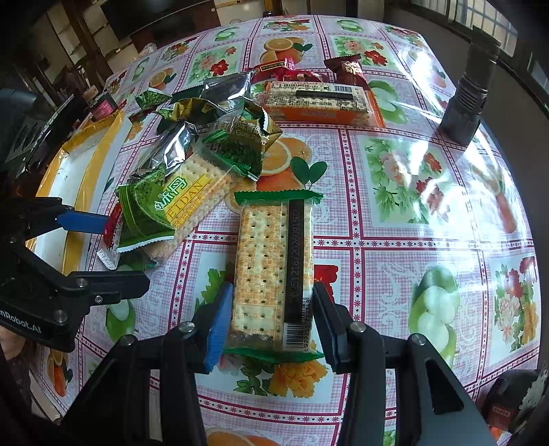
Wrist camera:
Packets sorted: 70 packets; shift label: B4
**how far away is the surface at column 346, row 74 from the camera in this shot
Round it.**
7 inches

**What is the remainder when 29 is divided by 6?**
The remainder is 5, because 6 times 4 is 24 and 29 minus 24 is 5.

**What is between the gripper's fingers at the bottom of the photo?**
A pack of square crackers

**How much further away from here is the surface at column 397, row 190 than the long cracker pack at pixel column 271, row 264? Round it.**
1 inch

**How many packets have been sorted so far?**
70 packets

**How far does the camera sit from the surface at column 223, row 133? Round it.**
6 inches

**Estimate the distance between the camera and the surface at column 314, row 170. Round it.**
6 inches

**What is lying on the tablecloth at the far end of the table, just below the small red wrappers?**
A clear and orange snack packet

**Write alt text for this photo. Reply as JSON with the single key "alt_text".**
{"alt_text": "A robot gripper reaches toward packaged snacks on a table with a fruit and flower patterned cloth."}

